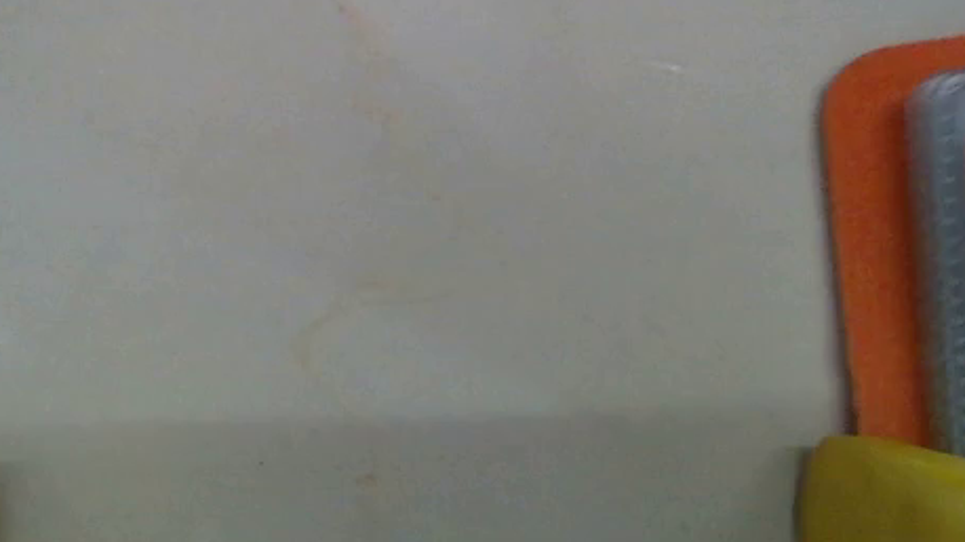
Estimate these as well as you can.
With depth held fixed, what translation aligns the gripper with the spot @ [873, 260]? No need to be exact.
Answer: 5 cm to the right / 2 cm up.
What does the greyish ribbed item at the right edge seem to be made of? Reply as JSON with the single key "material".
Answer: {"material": "plastic"}
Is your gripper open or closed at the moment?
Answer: Can't tell from this view
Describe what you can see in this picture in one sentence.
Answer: A mostly bare, pale surface with faint stains fills the view, with a rounded orange item, a greyish ribbed item lying on it, and a smooth yellow shape cut off along the right side.
